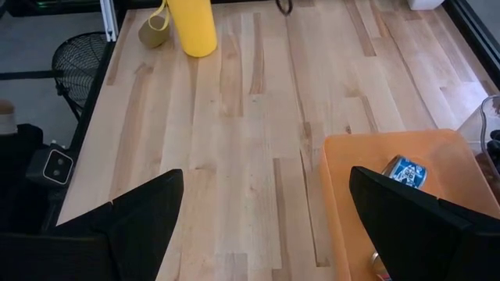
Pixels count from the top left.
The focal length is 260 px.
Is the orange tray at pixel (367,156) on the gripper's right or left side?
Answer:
Right.
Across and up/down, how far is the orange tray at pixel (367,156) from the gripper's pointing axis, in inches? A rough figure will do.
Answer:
Right by 7 in, down by 4 in.
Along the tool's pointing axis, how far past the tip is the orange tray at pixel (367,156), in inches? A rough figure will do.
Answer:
10 in.
